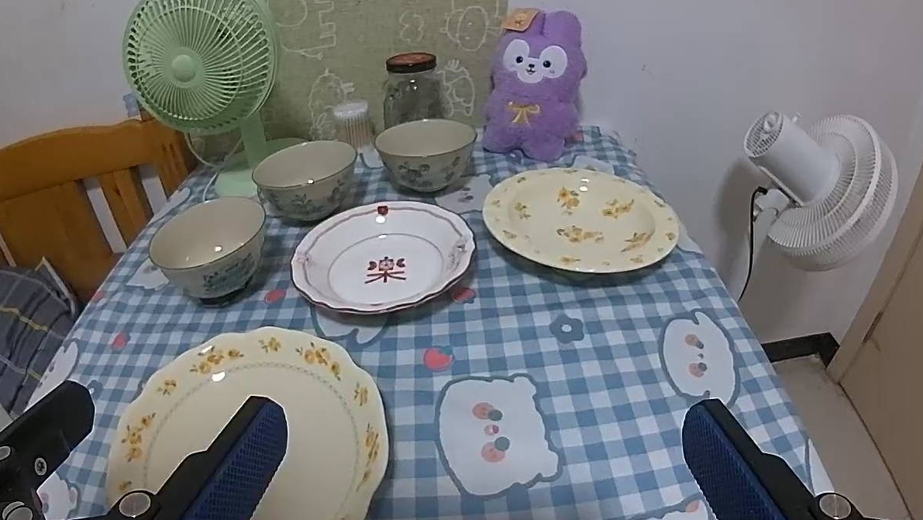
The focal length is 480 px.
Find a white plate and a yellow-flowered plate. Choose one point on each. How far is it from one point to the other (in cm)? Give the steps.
White plate: pixel (386, 256), depth ~ 47.9 cm
Yellow-flowered plate: pixel (563, 218), depth ~ 53.3 cm
Offset in the image plane ~ 19.3 cm
Depth offset = 53.3 - 47.9 = 5.4 cm
Straight-line distance = sqrt(offset in the image plane**2 + depth offset**2) = sqrt(19.3**2 + 5.4**2) = 20.0 cm
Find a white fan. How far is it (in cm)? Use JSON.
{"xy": [834, 172], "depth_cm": 61.7}
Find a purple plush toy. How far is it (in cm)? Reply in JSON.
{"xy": [541, 64], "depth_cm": 61.8}
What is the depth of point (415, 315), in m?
0.418
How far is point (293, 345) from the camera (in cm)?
34.9
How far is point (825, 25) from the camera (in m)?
0.653
